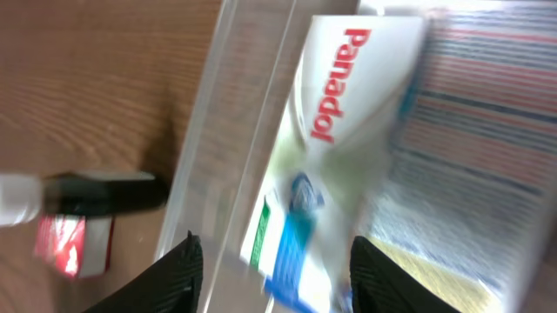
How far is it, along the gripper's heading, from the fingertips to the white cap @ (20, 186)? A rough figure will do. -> 7 centimeters
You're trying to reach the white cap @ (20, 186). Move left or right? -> left
